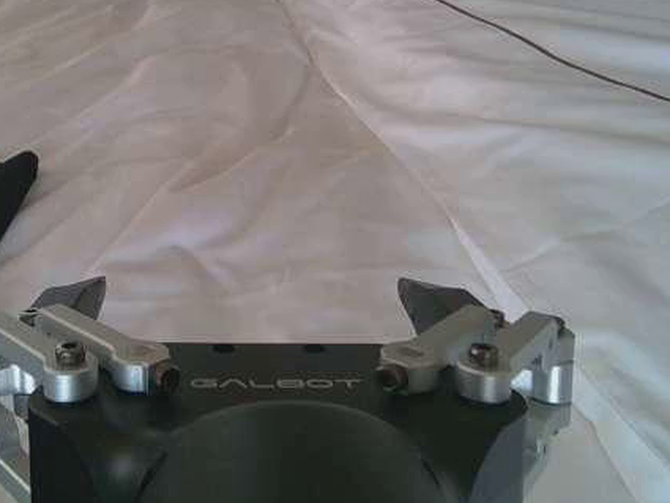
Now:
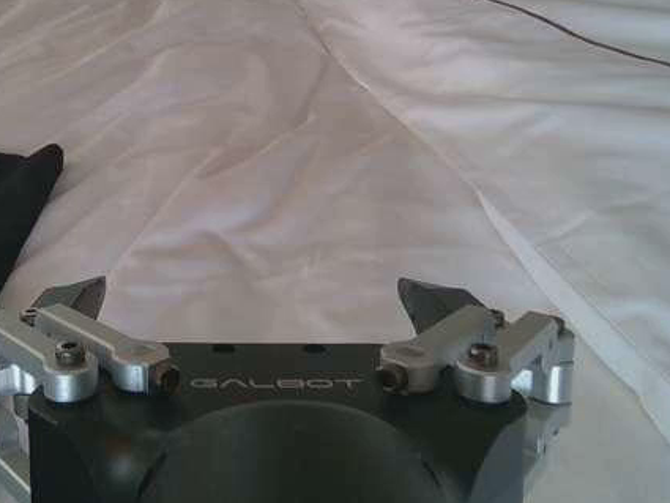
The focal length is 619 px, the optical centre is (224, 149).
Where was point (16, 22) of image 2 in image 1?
[1, 23]
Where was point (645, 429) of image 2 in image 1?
[600, 463]
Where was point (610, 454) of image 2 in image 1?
[565, 488]
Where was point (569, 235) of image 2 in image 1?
[536, 262]
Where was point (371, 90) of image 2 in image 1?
[352, 104]
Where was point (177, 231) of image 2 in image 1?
[147, 244]
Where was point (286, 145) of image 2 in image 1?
[262, 159]
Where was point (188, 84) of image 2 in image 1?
[169, 92]
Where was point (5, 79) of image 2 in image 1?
out of view
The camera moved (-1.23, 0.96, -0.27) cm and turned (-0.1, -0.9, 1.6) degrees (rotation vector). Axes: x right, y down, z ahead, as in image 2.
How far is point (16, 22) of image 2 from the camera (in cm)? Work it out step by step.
In image 1: (1, 23)
Lens distortion: small
Without the rotation = (1, 23) rotated by (0.1, 0.9, -1.6) degrees = (8, 29)
Disparity in x = 8 − 16 = -8 px, too small to triangulate
Estimated depth ≈ 101.5 cm
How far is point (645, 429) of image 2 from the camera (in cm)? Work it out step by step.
In image 1: (600, 463)
Lens distortion: small
Without the rotation = (600, 463) rotated by (0.1, 0.9, -1.6) degrees = (622, 454)
Disparity in y = 454 − 429 = 25 px
Pixels from centre = 454 − 149 = 305 px
Depth = (focal length × move down − pixels from centre × move ahead) / disparity = (619 × 0.96 − 305 × (-0.27)) / 25 = (594.24 − (-82.35)) / 25 = 676.59 / 25 = 27.1 cm
